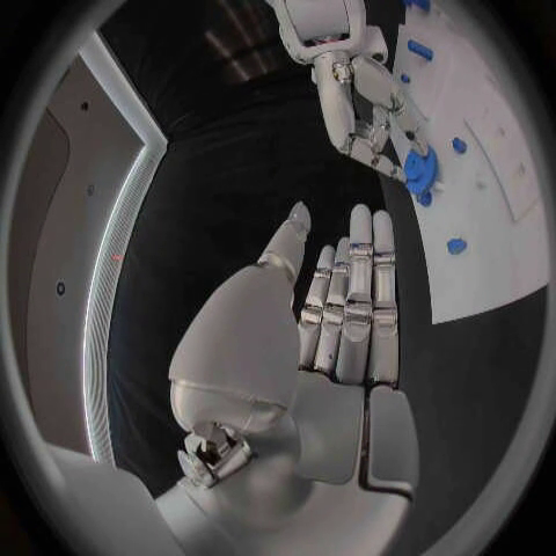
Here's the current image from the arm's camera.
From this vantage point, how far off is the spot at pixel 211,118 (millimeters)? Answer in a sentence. In this image, the depth of the spot at pixel 211,118 is roughly 1133 millimeters.
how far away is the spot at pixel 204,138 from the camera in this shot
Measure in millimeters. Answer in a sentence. The distance between the lens and the spot at pixel 204,138 is 1072 millimeters.
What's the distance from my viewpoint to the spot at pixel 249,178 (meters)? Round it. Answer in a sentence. Seen from the camera, the spot at pixel 249,178 lies at a depth of 0.83 meters.
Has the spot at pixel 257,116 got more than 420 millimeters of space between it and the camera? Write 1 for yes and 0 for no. 1
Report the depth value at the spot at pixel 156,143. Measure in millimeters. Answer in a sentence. The z-distance from the camera to the spot at pixel 156,143 is 1095 millimeters.
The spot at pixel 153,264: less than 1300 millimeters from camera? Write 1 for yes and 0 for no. 1
